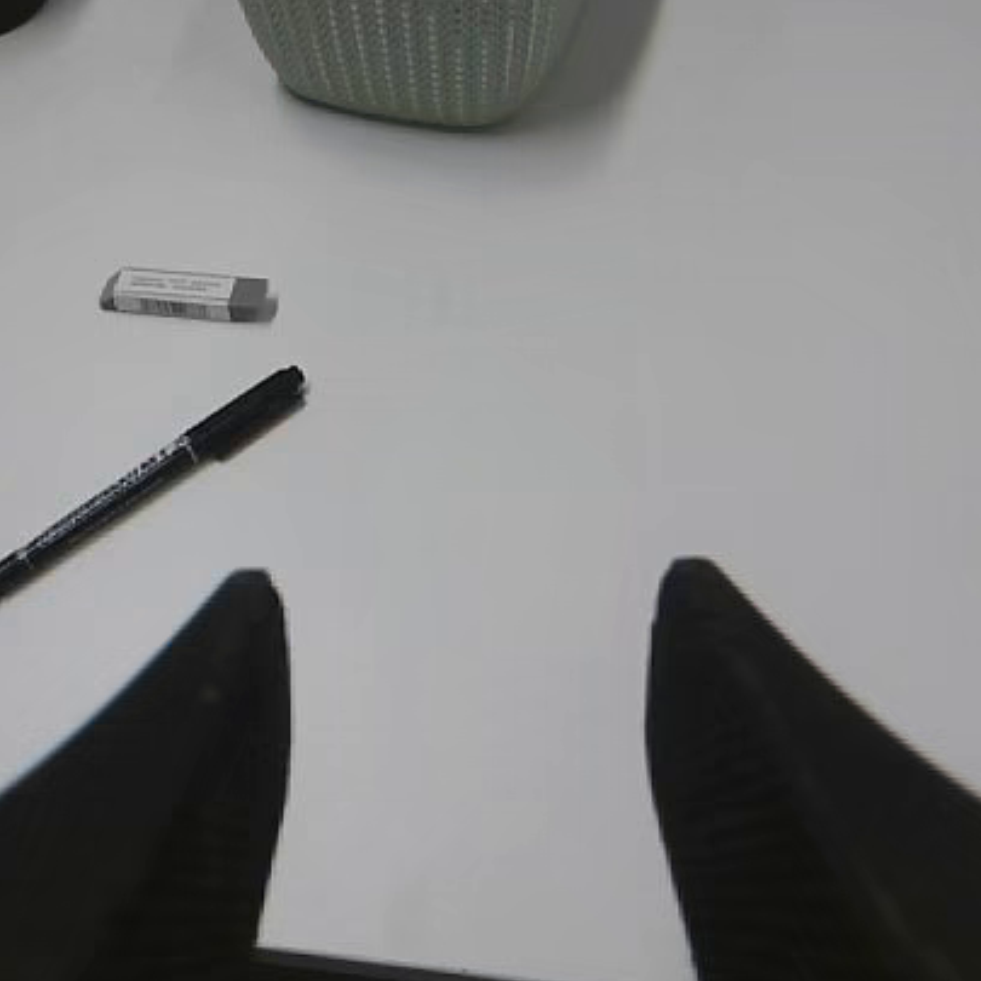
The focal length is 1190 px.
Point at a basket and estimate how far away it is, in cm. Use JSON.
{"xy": [478, 54], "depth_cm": 47.2}
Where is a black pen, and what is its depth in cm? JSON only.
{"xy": [248, 415], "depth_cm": 41.0}
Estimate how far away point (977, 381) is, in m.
0.423
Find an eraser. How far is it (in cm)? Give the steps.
Position in the image: (139, 289)
Opposite edges: (106, 288), (267, 302)
Apparent span = √((267 − 106)² + (302 − 288)²) = 162 px
Actual span ≈ 6.1 cm
Depth = focal length × actual span / apparent span = 1190 × 6.1 / 162 = 44.8 cm
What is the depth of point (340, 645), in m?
0.363
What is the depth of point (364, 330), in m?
0.443
